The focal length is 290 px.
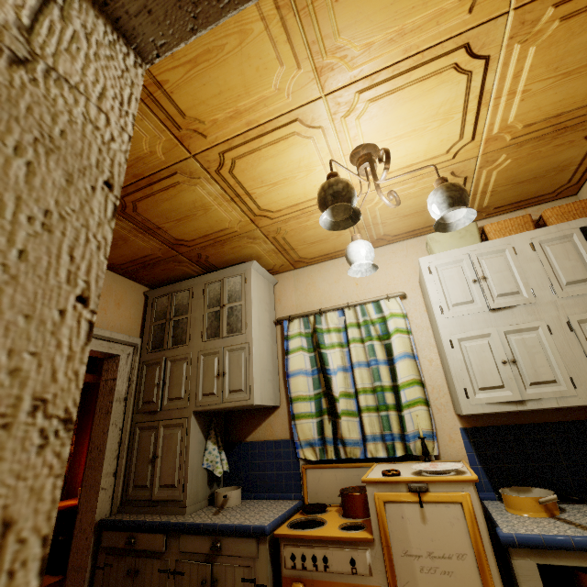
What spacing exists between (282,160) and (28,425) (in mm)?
1857

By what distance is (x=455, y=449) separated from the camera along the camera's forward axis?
2148 mm

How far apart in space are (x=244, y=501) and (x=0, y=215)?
285cm

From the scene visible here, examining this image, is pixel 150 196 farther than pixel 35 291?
Yes

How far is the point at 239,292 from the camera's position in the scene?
278cm

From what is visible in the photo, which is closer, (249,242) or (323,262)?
(249,242)

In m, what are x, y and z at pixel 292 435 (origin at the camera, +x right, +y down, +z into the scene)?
(-0.01, 1.27, 2.63)

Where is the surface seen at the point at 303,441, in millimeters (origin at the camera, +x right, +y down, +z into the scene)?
(82, 1261, 2498)

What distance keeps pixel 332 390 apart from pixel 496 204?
208 centimetres

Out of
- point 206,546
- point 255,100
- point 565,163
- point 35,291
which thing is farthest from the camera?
point 565,163

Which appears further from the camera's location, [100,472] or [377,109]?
[100,472]

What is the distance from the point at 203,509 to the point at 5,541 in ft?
8.52

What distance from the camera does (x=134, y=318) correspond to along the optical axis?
3.08 metres

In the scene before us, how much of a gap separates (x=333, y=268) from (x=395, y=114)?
1.60 metres

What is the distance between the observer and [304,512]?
215 centimetres

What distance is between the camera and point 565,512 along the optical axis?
1653 millimetres

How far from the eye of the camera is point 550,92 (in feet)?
5.23

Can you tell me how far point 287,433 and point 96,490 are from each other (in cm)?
162

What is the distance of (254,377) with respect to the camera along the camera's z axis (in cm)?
242

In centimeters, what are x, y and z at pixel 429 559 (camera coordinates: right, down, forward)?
(71, 138, 152)

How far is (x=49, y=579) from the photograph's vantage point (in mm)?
583

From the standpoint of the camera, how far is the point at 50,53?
43 centimetres

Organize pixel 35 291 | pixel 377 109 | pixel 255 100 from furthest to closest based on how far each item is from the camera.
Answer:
pixel 377 109
pixel 255 100
pixel 35 291
